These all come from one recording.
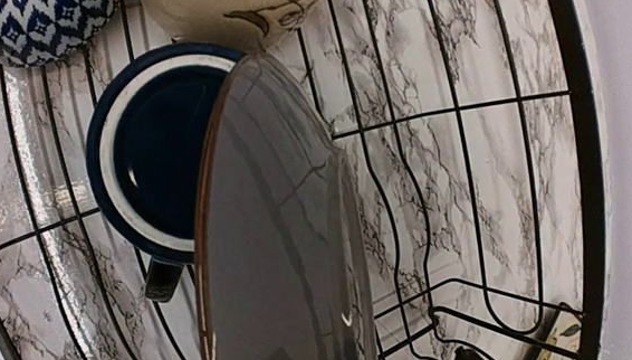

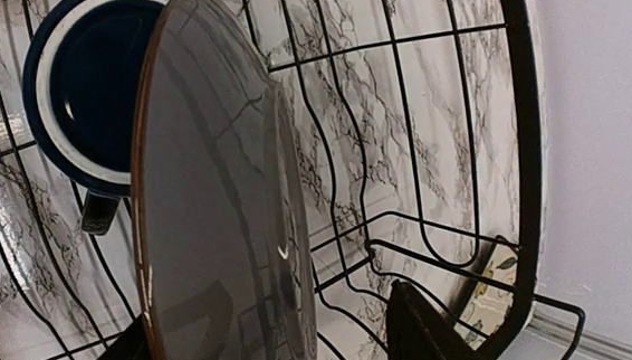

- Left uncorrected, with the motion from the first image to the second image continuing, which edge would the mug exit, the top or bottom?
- top
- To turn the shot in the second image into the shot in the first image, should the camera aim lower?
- no
